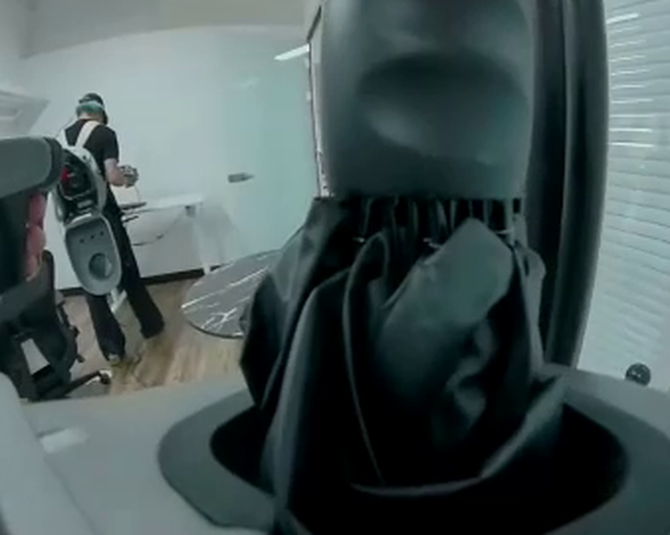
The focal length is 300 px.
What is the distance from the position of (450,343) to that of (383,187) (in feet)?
0.14

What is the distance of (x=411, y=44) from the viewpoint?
6.3 centimetres

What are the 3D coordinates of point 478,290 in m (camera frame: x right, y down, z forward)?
(0.035, 0.007, 0.069)

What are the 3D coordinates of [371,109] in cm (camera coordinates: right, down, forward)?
(0.8, -4.2, 7.4)

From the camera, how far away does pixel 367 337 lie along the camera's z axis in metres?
0.07

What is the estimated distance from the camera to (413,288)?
7.0 cm

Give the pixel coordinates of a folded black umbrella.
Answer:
(407, 369)

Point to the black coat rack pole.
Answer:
(567, 111)

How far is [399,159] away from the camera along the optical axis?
7.4 cm

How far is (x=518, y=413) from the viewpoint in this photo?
6.9 centimetres

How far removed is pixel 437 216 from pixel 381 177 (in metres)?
0.02

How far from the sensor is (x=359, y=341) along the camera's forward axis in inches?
2.93

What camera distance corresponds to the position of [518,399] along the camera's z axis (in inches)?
2.72

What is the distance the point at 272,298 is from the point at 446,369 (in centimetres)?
5.1

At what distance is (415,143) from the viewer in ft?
0.23
